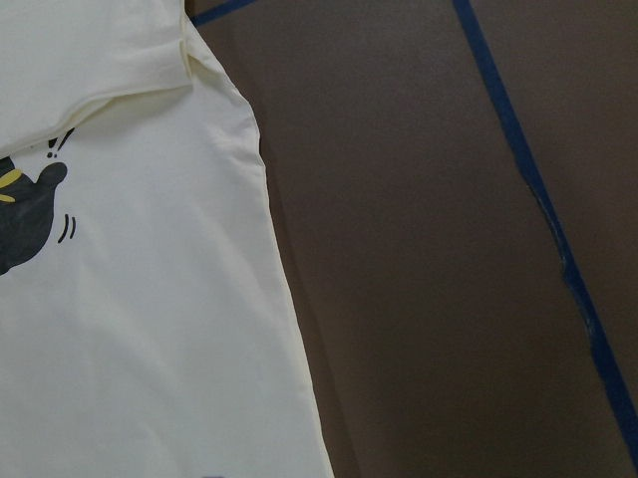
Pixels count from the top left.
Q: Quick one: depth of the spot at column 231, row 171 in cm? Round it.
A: about 31 centimetres
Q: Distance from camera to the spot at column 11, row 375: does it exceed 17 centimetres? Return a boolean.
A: true
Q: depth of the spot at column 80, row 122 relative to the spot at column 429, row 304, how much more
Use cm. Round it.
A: about 9 centimetres
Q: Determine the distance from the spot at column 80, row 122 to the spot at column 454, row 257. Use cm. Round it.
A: about 29 centimetres
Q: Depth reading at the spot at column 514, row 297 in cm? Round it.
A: about 25 centimetres
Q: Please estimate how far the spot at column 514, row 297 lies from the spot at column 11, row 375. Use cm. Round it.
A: about 34 centimetres
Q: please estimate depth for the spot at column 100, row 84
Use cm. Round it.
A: about 36 centimetres
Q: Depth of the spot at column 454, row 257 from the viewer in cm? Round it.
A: about 27 centimetres
